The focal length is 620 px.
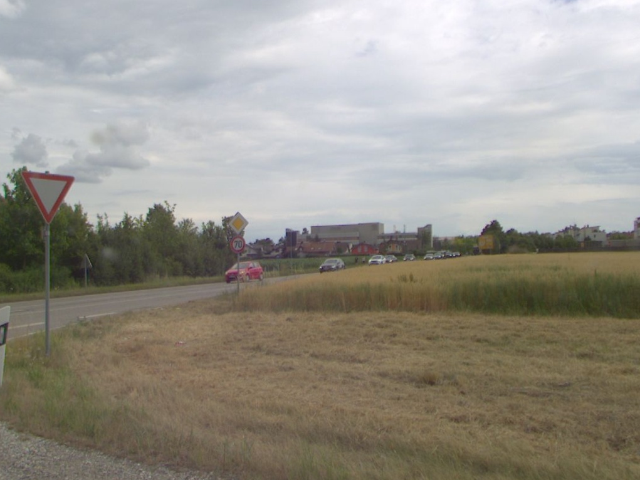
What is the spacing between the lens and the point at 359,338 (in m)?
11.9

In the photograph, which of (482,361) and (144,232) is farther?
(144,232)

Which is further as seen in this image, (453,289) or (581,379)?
(453,289)

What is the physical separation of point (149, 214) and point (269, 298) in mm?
51274

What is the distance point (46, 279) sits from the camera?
40.0 metres

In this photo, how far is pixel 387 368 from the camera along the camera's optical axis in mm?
8681

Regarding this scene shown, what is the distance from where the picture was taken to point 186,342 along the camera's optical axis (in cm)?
1102

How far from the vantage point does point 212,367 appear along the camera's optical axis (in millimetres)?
8859

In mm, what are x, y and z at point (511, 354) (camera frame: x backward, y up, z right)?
(-10509, -1818, 3121)

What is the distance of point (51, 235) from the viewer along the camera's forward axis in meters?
40.9

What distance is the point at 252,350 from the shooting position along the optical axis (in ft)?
33.2

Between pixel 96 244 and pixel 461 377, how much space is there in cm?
4228

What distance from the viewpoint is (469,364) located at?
9307 millimetres

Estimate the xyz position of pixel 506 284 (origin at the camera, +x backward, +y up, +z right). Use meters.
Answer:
(-16.85, -1.15, 4.84)

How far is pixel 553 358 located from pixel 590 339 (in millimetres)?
2350

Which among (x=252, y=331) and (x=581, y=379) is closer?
(x=581, y=379)

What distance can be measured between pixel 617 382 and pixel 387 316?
7820 millimetres

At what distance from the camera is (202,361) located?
30.9 feet

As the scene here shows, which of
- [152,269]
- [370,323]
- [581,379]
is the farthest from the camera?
[152,269]

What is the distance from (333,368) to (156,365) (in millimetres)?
2698

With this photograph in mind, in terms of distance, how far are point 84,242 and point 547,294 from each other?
1425 inches

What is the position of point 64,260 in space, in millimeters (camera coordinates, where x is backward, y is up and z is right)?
(-44680, -1482, -19344)

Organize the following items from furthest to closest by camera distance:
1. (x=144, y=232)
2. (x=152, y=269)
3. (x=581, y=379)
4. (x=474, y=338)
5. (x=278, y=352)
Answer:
(x=144, y=232) > (x=152, y=269) > (x=474, y=338) > (x=278, y=352) > (x=581, y=379)
